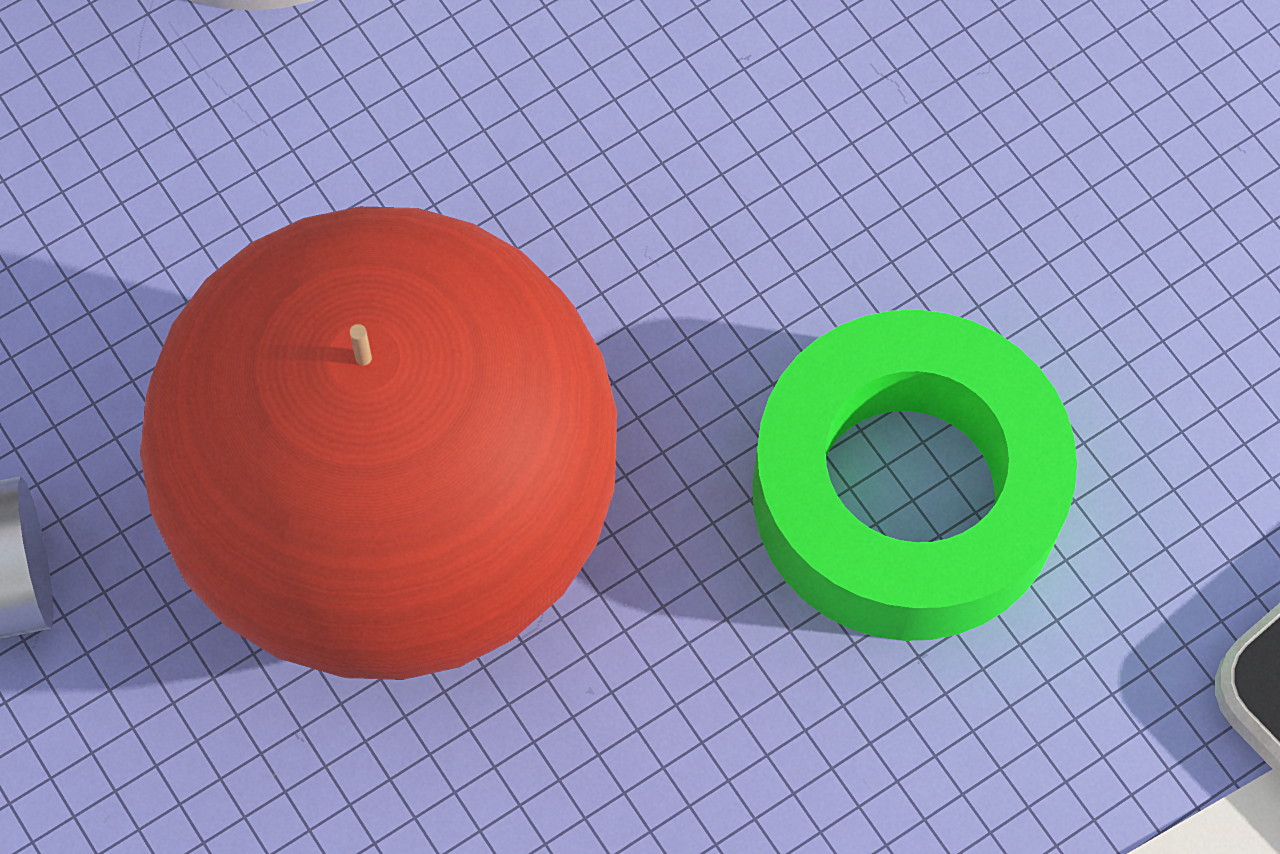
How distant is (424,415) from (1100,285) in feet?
0.49

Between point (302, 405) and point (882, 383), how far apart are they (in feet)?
0.38

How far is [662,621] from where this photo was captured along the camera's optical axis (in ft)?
1.61

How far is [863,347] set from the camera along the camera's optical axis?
490mm

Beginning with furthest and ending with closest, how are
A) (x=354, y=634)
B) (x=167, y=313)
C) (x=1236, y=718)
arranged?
(x=167, y=313) → (x=1236, y=718) → (x=354, y=634)

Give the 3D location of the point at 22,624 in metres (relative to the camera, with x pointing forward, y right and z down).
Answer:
(0.474, -0.106, 0.034)

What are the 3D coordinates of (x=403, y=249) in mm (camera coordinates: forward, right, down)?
(442, -38, -28)

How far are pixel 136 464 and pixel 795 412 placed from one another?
12.0cm

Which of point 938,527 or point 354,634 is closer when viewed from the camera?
point 354,634

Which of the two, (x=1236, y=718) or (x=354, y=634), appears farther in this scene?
(x=1236, y=718)

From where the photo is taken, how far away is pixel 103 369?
0.51m

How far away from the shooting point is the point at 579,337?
0.45m

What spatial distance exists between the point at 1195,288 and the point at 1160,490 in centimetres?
4.1

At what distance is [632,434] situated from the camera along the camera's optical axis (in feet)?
1.65

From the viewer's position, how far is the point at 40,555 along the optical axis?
1.593 ft

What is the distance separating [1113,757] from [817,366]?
0.281ft

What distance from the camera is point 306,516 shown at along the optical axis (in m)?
0.43

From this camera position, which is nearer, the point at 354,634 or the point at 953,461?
the point at 354,634

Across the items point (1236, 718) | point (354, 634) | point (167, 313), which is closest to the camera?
point (354, 634)

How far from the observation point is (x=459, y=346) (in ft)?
1.42

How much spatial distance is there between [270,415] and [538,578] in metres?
0.05

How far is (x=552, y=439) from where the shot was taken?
0.44 meters

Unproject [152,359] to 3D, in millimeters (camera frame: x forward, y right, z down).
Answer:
(508, -90, -12)
